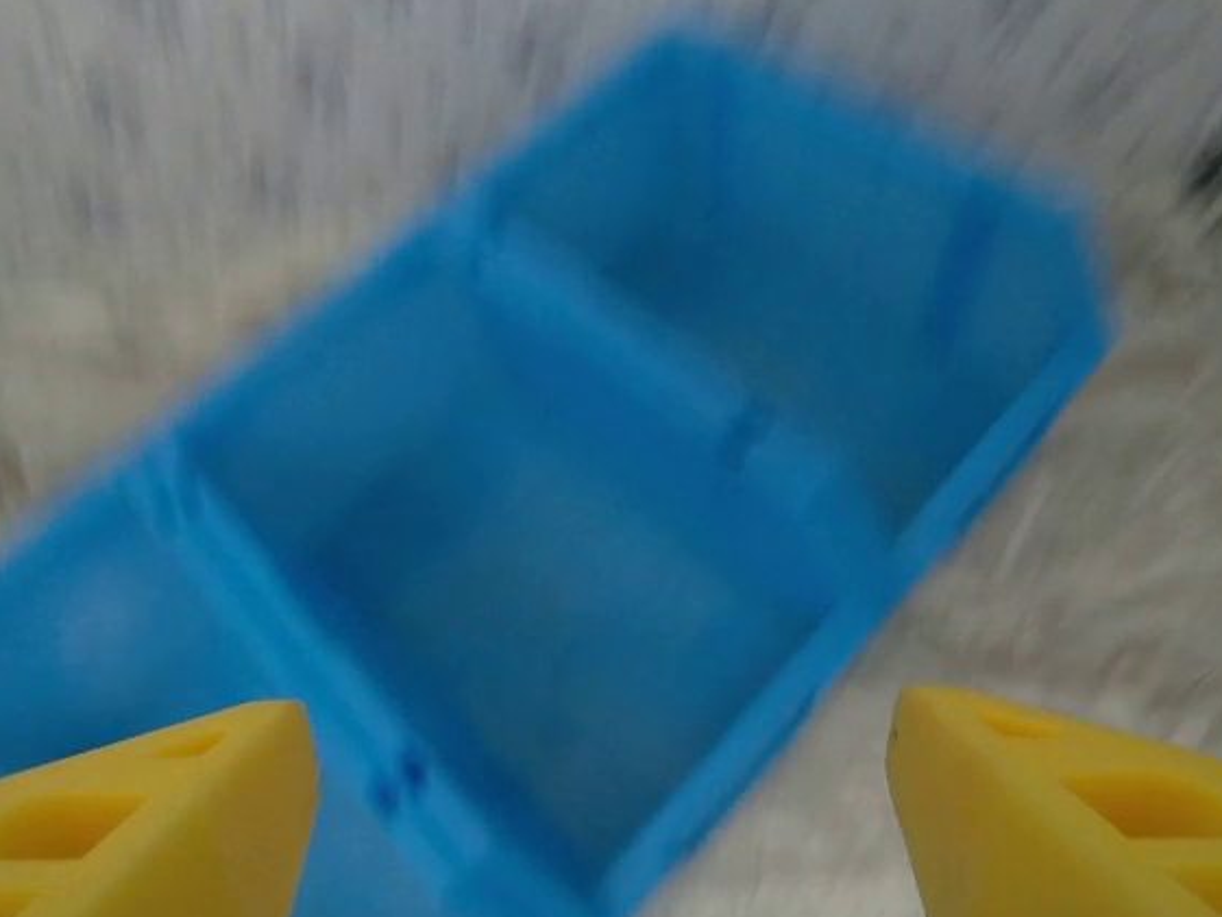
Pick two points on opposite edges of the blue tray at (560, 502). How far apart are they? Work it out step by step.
Physical size ≈ 24.0 cm
Edge pixels: (317, 307), (731, 804)
Size in pixels = √((731 − 317)² + (804 − 307)²) = 647 px
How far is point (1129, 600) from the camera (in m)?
0.342
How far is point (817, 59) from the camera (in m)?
0.423
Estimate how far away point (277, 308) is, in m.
0.496
